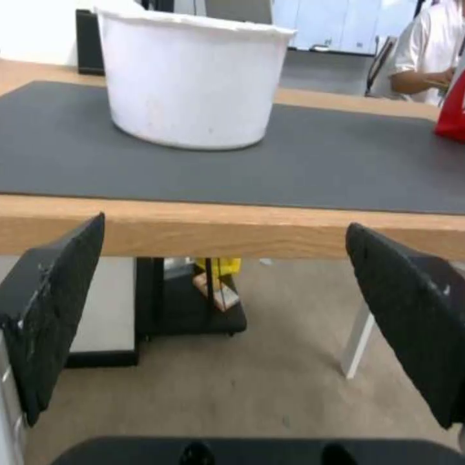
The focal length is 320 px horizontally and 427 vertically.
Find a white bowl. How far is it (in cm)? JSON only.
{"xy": [192, 79], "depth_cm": 29.6}
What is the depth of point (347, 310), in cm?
149.2
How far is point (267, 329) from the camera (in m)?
1.348
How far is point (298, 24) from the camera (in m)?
2.739
